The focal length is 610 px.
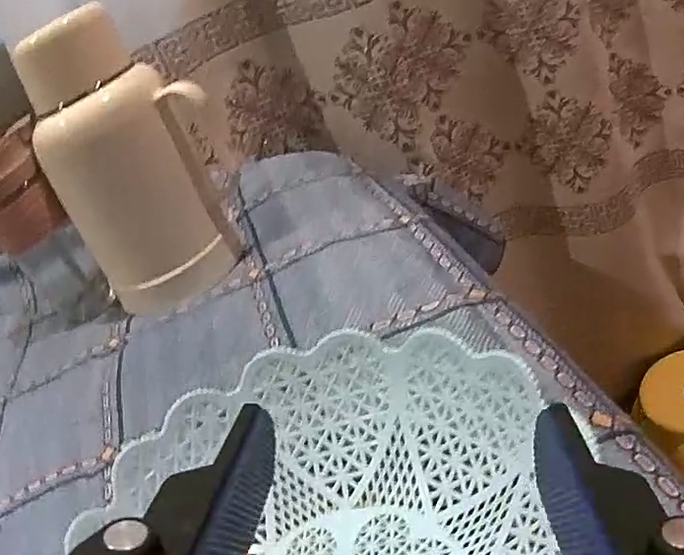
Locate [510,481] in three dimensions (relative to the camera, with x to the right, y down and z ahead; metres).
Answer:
(0.063, 0.078, 0.215)

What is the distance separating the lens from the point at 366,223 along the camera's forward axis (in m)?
0.481

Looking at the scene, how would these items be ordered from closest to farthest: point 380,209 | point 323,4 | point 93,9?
point 93,9 → point 380,209 → point 323,4

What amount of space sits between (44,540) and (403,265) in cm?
29.7

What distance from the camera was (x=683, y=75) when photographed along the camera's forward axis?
0.742 m

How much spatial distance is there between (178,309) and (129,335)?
0.046m

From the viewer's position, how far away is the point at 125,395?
39.3 cm

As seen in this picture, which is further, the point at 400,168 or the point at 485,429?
the point at 400,168

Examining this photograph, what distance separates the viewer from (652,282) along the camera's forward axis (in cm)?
87.6

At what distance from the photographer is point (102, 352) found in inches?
17.97

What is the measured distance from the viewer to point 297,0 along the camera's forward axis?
2.003ft

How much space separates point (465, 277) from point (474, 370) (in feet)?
0.525

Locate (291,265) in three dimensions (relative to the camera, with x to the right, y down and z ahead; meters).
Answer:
(-0.038, -0.009, 0.457)

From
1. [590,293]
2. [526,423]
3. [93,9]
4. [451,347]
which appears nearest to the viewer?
[526,423]

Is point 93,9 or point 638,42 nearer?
point 93,9

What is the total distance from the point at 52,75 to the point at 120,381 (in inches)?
9.09

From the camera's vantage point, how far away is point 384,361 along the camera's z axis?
264 mm

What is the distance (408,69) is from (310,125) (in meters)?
0.137

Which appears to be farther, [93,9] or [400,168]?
[400,168]

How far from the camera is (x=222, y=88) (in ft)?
2.205

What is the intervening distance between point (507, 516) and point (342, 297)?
0.703 ft

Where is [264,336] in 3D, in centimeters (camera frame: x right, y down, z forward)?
(-5.1, 3.8, 39.6)

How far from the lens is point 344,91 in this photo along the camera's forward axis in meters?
0.656
